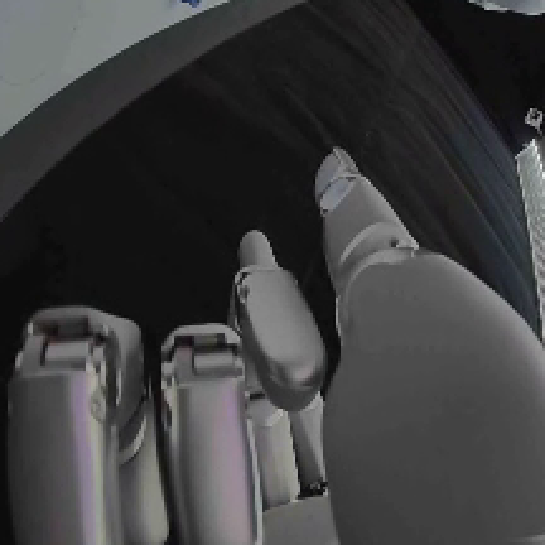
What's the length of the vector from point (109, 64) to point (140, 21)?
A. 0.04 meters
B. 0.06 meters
A
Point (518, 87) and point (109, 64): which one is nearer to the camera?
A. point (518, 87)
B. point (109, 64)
B
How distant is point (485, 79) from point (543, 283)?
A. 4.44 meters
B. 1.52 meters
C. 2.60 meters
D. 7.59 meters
B
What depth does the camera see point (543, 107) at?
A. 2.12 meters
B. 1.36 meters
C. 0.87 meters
A
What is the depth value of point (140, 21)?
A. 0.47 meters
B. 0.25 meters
B
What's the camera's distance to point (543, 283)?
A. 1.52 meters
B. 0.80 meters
A
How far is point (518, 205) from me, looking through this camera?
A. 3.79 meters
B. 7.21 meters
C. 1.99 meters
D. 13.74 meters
C
